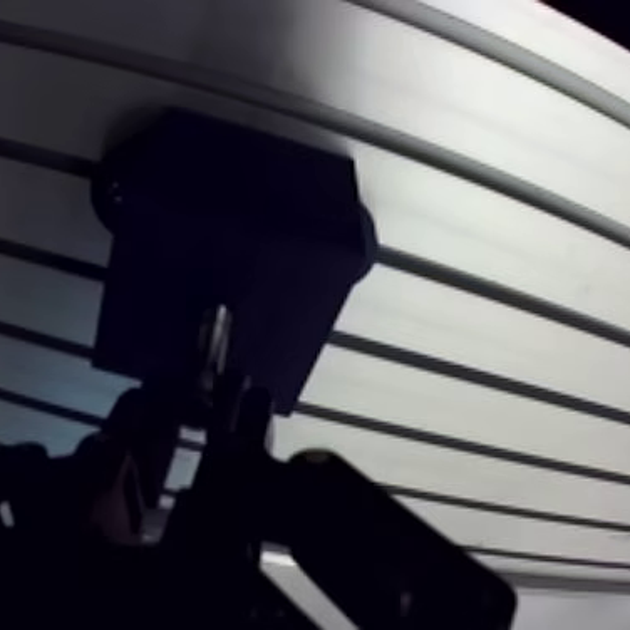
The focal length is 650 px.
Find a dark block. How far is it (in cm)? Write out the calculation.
Pixel: (232, 210)
Edge pixels: (113, 232), (349, 289)
Size in pixels = √((349 - 113)² + (289 - 232)²) = 243 px
Physical size ≈ 7.4 cm
Distance from the camera = focal length × physical size / size in pixels = 650 × 7.4 / 243 = 19.8 cm
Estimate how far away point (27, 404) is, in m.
0.334
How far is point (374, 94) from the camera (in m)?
0.227
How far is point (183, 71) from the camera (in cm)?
22.6
